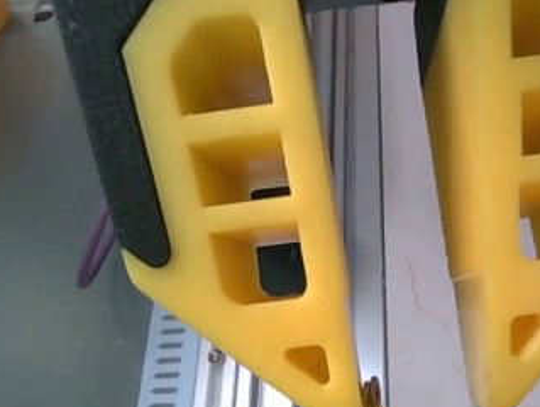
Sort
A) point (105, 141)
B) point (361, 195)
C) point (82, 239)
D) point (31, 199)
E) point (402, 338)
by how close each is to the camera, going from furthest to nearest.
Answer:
point (31, 199), point (82, 239), point (361, 195), point (402, 338), point (105, 141)

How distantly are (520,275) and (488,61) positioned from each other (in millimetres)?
26

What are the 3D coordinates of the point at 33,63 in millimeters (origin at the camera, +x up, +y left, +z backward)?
(134, 225, -689)

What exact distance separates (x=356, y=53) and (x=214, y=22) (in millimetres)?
539

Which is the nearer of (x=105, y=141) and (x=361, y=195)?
(x=105, y=141)

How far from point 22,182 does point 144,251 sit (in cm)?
56.0

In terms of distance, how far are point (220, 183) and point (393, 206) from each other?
1.398 feet

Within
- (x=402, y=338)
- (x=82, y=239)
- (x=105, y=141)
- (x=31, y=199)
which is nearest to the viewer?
(x=105, y=141)

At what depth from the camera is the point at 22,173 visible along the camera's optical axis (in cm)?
61.2

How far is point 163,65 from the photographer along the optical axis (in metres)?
0.08

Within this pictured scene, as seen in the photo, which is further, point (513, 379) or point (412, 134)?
point (412, 134)

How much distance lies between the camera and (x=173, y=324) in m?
0.49

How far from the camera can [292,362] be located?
0.09 metres

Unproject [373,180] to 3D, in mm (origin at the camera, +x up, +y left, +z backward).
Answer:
(18, -82, -519)

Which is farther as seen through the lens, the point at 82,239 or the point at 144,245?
the point at 82,239

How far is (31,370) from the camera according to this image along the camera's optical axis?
50.3 cm

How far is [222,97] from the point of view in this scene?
91 millimetres

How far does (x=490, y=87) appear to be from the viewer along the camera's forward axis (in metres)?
0.07

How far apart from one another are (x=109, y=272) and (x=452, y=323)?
265 mm

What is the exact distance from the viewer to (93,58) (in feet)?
0.26

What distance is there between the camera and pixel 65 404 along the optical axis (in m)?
0.48

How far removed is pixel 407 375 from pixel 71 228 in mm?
299

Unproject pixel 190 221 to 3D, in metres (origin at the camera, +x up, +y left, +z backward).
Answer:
(-0.002, 0.009, -0.080)
